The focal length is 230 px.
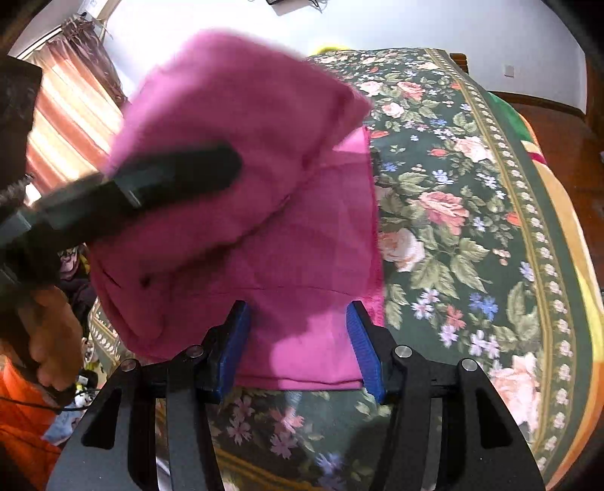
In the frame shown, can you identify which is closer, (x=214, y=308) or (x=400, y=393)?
(x=400, y=393)

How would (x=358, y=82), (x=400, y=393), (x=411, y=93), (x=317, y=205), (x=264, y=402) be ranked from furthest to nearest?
(x=358, y=82), (x=411, y=93), (x=317, y=205), (x=264, y=402), (x=400, y=393)

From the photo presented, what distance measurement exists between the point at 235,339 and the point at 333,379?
49mm

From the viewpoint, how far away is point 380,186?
0.21m

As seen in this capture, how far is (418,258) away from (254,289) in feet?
0.35

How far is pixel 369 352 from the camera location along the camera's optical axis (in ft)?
0.26

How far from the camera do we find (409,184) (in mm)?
206

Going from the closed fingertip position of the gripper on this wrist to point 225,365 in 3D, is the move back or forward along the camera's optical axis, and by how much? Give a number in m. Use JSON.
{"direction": "back", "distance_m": 0.054}

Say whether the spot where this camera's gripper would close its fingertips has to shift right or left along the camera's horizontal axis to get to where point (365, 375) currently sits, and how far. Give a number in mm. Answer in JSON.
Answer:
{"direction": "right", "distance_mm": 26}

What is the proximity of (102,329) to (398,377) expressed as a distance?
0.47 metres

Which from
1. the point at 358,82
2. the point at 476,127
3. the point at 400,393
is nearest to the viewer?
the point at 400,393

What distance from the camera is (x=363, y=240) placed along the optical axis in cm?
14.7

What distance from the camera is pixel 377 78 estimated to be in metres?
0.32

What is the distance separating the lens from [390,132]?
10.83 inches

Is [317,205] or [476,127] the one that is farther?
[476,127]

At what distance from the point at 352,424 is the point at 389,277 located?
88mm

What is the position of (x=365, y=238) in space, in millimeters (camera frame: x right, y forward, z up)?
(45, 148, 7)

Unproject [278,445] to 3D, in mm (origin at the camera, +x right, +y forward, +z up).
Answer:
(-8, 80, -92)

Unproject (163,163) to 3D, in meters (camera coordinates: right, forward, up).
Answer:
(-0.041, 0.060, 0.027)

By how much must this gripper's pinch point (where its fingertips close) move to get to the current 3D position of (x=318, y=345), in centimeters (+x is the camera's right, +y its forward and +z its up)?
(1.1, -1.8, -1.1)

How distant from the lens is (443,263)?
0.450 ft

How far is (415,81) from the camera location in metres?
0.29

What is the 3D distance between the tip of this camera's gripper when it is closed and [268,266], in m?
0.04

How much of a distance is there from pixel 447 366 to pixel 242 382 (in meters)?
0.10

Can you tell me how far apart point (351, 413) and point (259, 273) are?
0.10m

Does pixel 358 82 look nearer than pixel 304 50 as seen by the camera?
Yes

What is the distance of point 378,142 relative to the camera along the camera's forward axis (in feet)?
0.90
